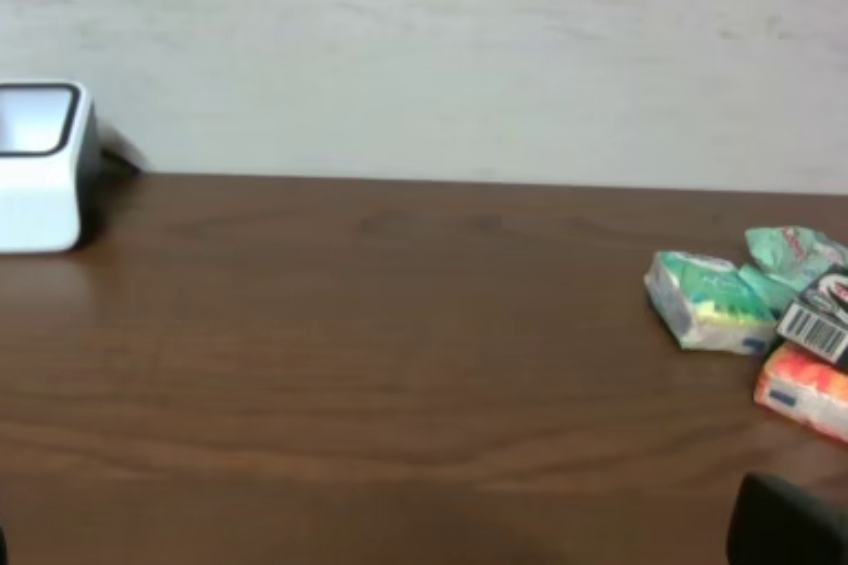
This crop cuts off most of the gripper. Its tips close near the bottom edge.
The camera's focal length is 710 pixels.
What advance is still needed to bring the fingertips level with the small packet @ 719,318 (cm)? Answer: About 29.1 cm along the axis.
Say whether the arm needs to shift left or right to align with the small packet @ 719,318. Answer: For the small packet @ 719,318, it's right.
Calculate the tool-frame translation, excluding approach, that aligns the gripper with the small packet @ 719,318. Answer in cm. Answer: It's 20.6 cm right and 11.1 cm down.
